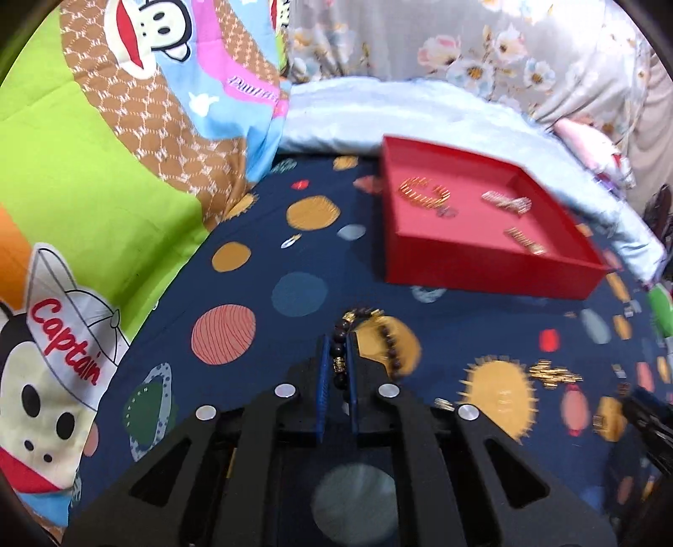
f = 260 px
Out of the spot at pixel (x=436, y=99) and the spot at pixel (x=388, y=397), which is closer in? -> spot at pixel (x=388, y=397)
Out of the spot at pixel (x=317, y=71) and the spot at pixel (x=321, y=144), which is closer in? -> spot at pixel (x=321, y=144)
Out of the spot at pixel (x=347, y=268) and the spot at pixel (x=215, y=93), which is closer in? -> spot at pixel (x=347, y=268)
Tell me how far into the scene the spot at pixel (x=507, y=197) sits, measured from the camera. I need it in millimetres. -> 323
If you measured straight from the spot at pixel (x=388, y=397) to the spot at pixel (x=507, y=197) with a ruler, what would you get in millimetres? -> 386
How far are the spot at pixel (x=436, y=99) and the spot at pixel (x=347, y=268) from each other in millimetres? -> 922
